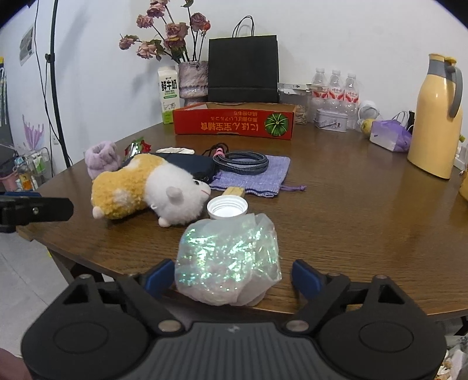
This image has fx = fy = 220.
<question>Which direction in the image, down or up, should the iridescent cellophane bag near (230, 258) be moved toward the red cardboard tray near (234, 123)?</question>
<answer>Up</answer>
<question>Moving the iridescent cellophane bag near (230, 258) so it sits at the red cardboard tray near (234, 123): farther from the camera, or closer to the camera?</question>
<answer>Farther</answer>
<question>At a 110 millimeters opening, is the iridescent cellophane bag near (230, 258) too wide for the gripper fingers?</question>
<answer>No</answer>
